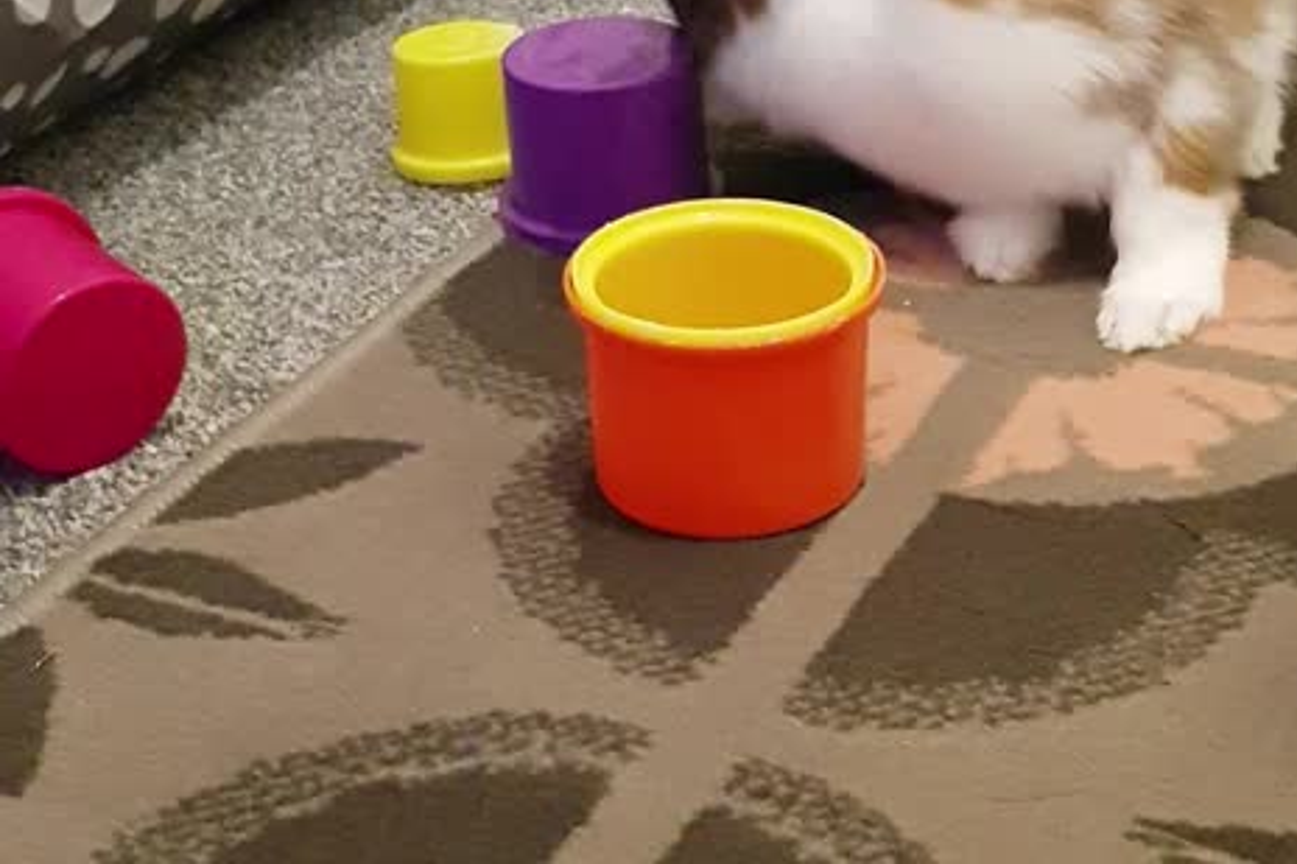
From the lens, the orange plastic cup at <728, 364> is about 99 cm away.
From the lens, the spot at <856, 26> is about 111 cm away.
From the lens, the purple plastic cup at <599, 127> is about 115 cm away.
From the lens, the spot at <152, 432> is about 107 cm away.
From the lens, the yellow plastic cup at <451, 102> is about 122 cm away.
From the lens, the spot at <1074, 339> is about 112 cm away.
